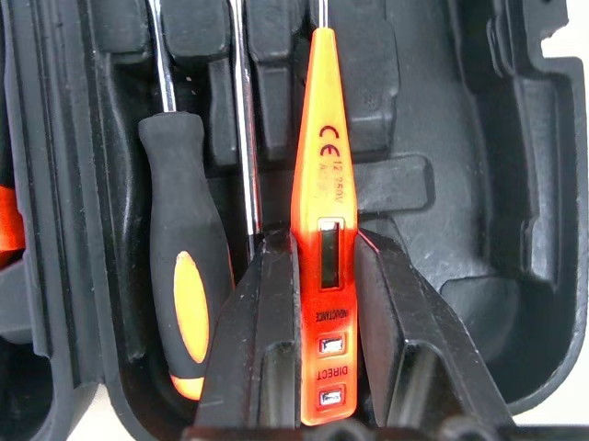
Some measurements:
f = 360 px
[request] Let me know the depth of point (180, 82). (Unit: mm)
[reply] Around 108 mm.
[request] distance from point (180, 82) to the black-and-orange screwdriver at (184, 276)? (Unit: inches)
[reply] 2.3 in
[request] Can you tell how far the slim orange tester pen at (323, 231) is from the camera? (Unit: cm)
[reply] Roughly 9.2 cm from the viewpoint.
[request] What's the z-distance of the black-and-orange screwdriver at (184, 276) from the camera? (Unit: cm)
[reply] Looks like 10.0 cm.
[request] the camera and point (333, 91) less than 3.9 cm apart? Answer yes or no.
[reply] No.
